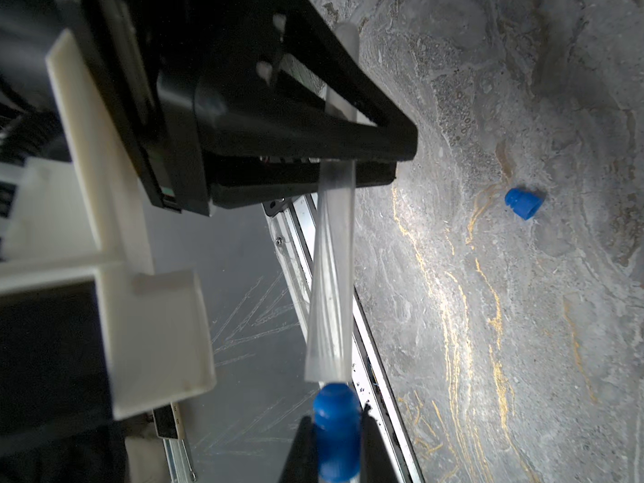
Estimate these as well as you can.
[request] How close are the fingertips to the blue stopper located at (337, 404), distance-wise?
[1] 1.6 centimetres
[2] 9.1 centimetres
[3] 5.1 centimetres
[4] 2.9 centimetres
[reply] 1
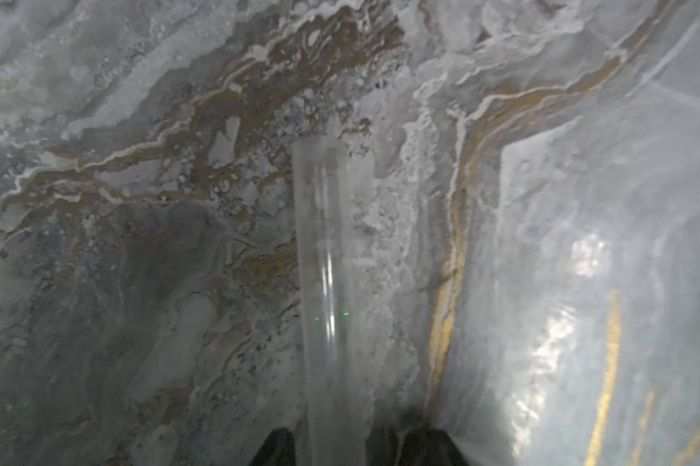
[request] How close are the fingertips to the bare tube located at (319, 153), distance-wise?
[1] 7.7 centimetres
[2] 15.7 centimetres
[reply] 1
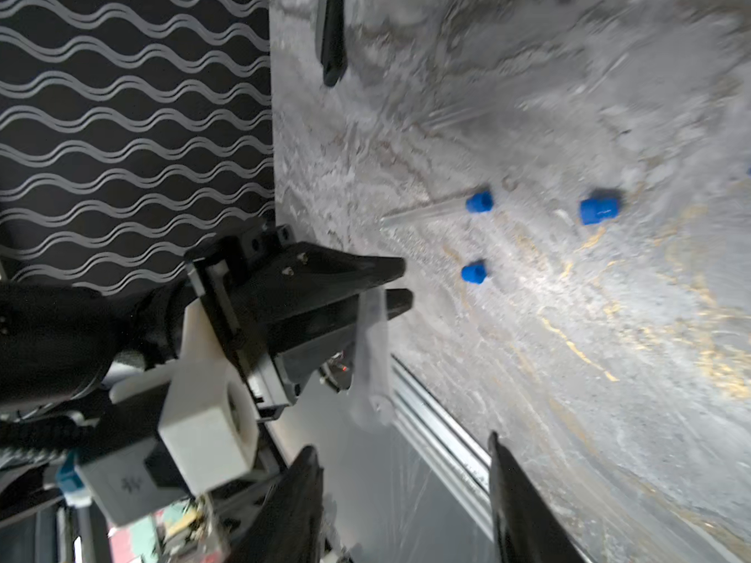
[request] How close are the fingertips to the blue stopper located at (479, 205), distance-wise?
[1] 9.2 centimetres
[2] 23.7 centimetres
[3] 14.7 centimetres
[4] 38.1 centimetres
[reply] 2
